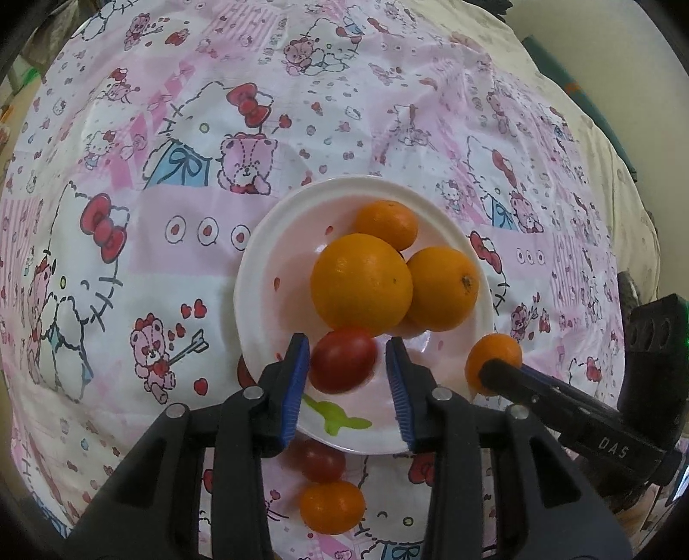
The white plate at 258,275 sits six inches from the camera.
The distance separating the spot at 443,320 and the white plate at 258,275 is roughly five inches.
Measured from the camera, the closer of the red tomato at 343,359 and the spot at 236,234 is the red tomato at 343,359.
